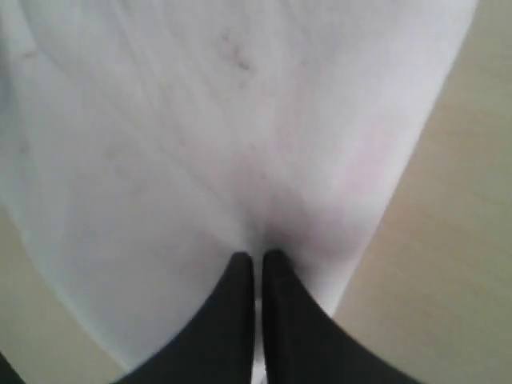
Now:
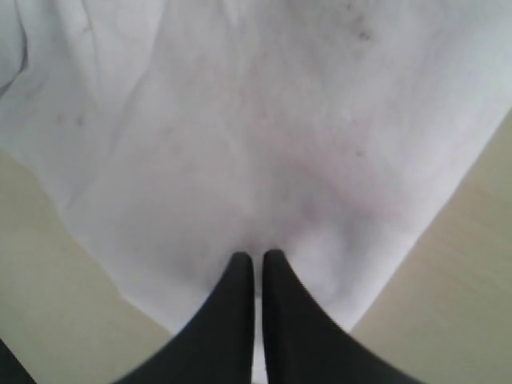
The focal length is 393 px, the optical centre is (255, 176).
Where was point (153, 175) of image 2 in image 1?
[115, 209]
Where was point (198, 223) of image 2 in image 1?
[159, 254]
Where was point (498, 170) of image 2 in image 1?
[438, 188]
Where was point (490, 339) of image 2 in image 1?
[446, 367]
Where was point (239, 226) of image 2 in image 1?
[196, 256]
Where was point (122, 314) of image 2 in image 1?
[105, 344]
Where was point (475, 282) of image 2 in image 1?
[426, 306]
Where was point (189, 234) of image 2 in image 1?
[151, 265]
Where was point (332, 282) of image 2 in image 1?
hidden
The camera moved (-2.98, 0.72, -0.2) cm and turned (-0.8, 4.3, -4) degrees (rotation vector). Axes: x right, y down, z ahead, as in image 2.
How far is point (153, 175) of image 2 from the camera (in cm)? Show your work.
Match in image 1: (115, 209)
Lens distortion: small
Without the rotation = (115, 209) rotated by (0.8, -4.3, 4) degrees = (79, 193)
Disparity in x = 79 - 153 = -74 px
Pixels from centre = 79 - 255 = -176 px
Depth = (focal length · move right - pixels from centre · move ahead) / disparity = (393 · (-2.98) - (-176) · (-0.2)) / (-74) = (-1171.14 - 35.2) / (-74) = -1206.34 / (-74) = 16.3 cm
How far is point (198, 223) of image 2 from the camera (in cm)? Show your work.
Match in image 1: (159, 254)
Lens distortion: small
Without the rotation = (159, 254) rotated by (0.8, -4.3, 4) degrees = (122, 242)
Disparity in x = 122 - 198 = -76 px
Pixels from centre = 122 - 255 = -133 px
Depth = (focal length · move right - pixels from centre · move ahead) / disparity = (393 · (-2.98) - (-133) · (-0.2)) / (-76) = (-1171.14 - 26.6) / (-76) = -1197.74 / (-76) = 15.8 cm
